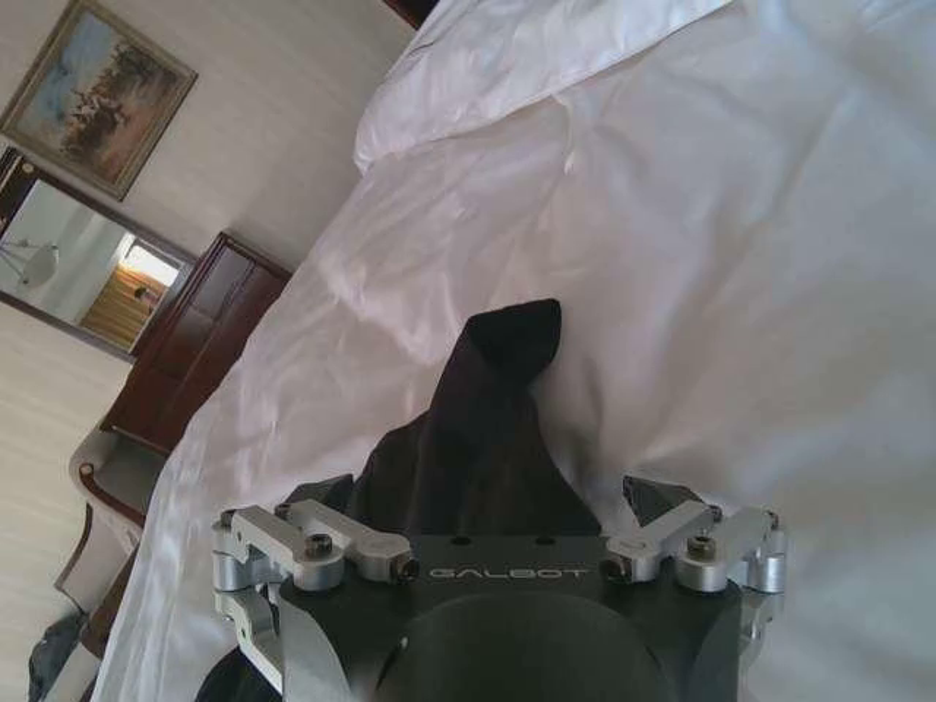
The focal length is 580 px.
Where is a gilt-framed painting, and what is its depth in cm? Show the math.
Position in the image: (98, 95)
Edge pixels: (57, 164), (137, 32)
Size in pixels = sqrt((137 - 57)^2 + (164 - 32)^2) = 154 px
Actual size ≈ 79.9 cm
Depth = focal length * actual size / size in pixels = 580 * 79.9 / 154 = 300.9 cm
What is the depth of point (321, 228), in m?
3.418
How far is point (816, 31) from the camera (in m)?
0.258
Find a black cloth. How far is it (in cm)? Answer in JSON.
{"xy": [470, 468], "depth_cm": 26.6}
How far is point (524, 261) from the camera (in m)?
0.377
